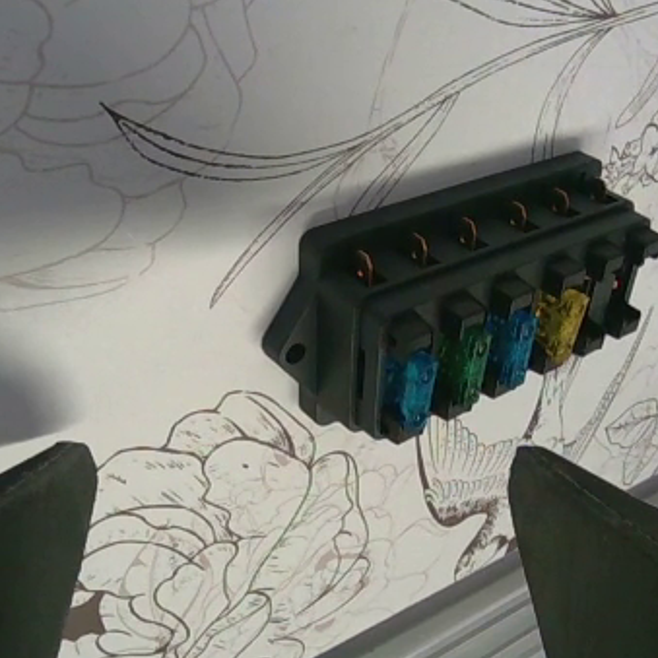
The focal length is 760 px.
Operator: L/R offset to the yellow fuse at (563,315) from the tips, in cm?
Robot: right 6.8
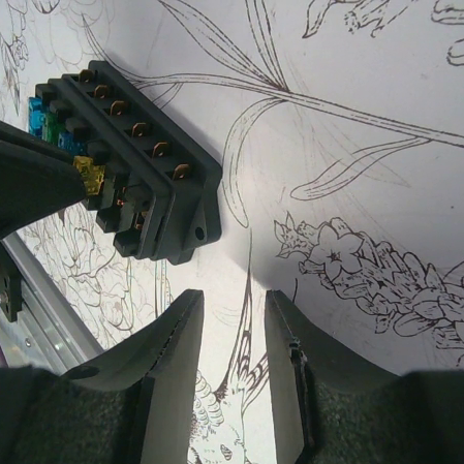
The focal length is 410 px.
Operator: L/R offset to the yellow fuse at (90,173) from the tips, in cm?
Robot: left 5.3
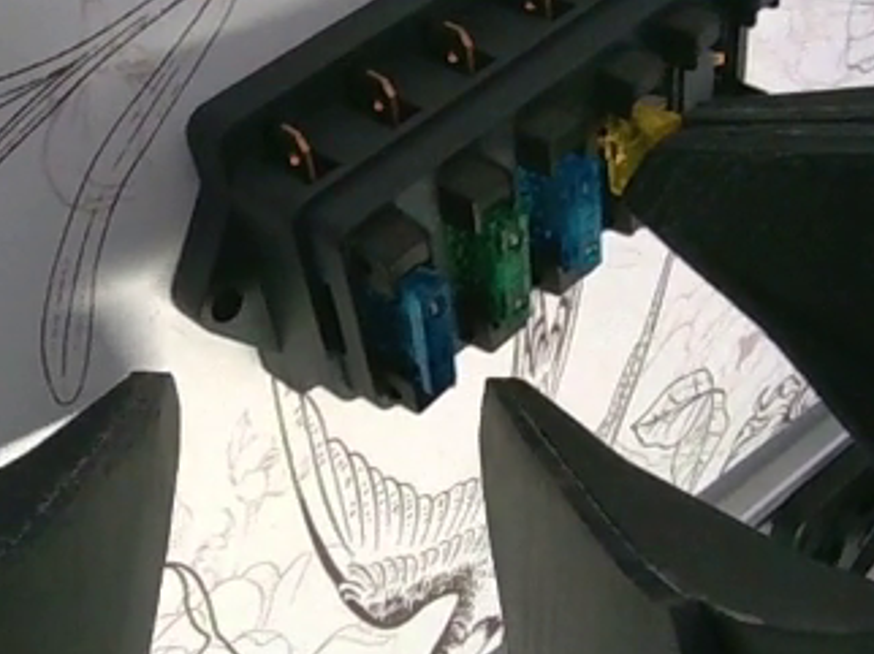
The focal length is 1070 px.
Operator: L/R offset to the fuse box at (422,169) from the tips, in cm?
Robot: right 1.8
